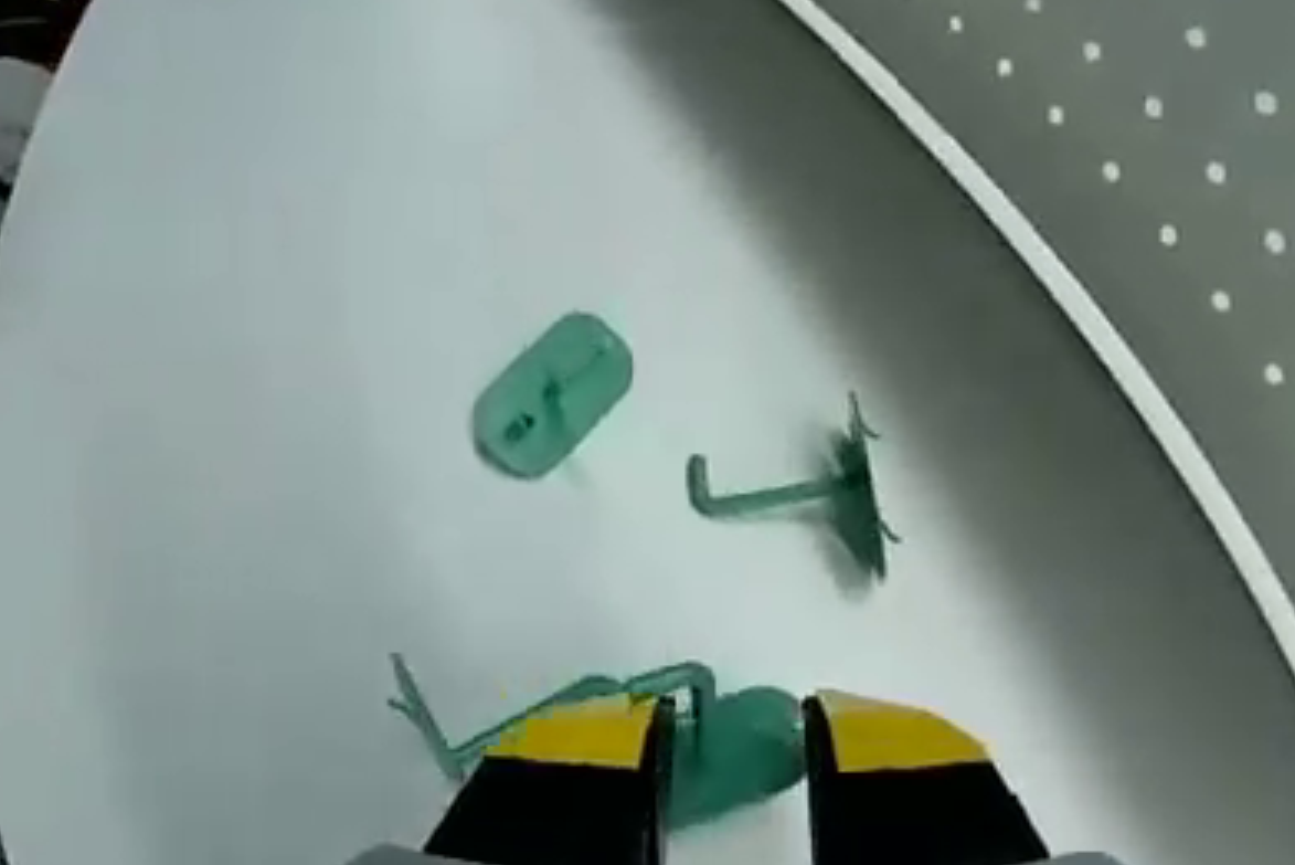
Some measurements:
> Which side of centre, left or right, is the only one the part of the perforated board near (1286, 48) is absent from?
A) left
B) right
A)
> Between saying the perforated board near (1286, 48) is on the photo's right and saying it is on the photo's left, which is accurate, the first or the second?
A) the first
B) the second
A)
